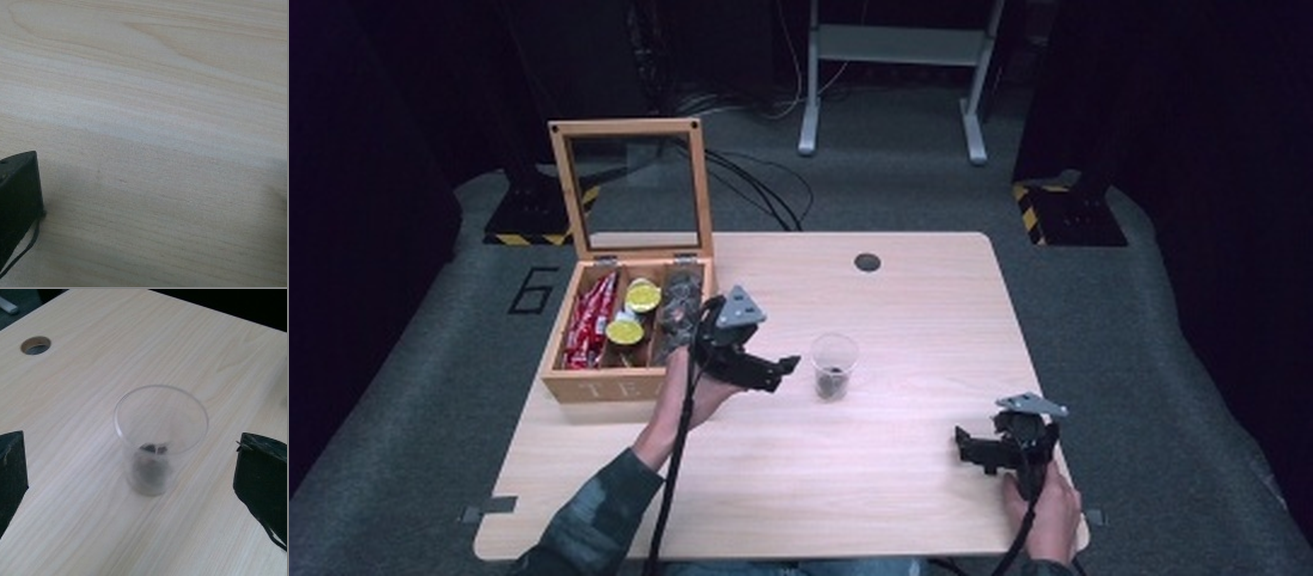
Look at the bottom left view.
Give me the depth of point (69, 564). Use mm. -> 220 millimetres
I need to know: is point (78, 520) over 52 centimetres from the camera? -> No
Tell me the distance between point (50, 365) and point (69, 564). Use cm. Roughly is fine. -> 28 centimetres
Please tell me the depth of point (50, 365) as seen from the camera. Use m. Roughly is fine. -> 0.37 metres
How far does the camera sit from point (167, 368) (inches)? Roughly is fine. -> 15 inches
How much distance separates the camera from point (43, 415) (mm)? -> 316 millimetres
